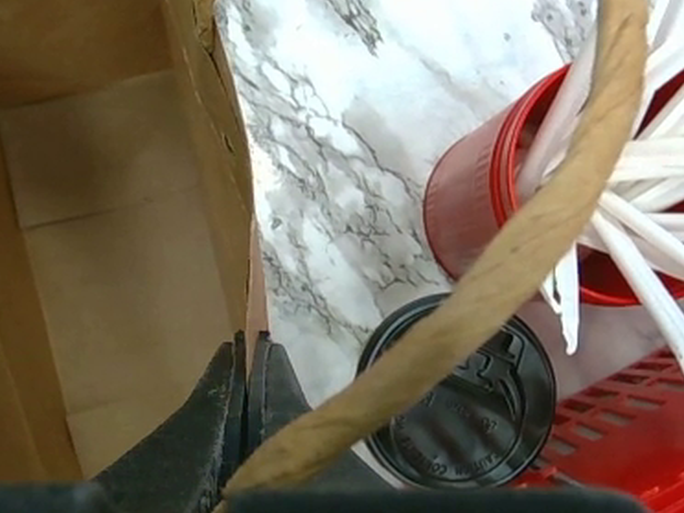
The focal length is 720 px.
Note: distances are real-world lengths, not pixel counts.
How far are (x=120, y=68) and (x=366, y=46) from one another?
149 millimetres

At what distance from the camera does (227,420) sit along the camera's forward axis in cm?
10.0

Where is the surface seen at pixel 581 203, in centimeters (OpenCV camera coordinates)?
(2.4, -0.5, 7.5)

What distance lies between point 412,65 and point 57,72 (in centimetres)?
20.6

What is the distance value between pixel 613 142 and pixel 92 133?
1.190 ft

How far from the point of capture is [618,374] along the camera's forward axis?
0.428m

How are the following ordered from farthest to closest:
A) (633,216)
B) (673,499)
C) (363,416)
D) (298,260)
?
(298,260) → (633,216) → (673,499) → (363,416)

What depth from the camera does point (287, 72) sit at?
43.3cm

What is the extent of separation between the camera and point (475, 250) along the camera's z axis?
0.363 meters

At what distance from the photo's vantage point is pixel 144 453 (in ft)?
0.287

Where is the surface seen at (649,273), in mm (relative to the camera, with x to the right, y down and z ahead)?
(122, 7, 295)

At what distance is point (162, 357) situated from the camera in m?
0.392

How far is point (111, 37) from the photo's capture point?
1.077 ft

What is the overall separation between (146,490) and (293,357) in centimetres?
35.4

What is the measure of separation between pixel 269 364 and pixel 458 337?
6.1cm

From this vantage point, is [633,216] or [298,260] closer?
[633,216]

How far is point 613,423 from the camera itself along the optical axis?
343 millimetres

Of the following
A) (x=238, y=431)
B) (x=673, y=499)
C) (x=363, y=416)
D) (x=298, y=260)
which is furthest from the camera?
(x=298, y=260)

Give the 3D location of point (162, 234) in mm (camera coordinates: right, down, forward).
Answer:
(-100, -12, 396)

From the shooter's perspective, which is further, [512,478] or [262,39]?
[262,39]

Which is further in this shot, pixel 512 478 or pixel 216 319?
pixel 216 319

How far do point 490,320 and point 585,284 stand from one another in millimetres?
276

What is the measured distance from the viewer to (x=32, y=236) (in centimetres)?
37.6
